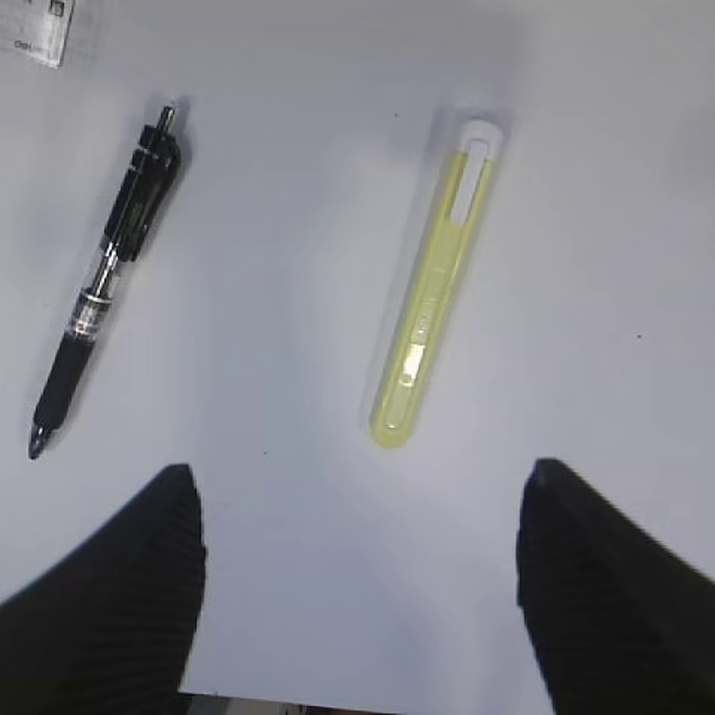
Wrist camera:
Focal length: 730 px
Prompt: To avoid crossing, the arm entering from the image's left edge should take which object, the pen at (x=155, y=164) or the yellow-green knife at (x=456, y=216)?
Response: the pen

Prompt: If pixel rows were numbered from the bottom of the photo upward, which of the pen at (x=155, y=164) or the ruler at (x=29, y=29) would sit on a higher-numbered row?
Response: the ruler

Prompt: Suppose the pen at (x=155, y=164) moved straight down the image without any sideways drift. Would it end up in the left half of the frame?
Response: yes

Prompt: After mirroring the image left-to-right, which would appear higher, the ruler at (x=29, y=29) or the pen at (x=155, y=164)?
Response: the ruler

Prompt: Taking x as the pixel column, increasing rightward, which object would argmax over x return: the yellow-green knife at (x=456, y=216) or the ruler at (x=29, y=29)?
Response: the yellow-green knife

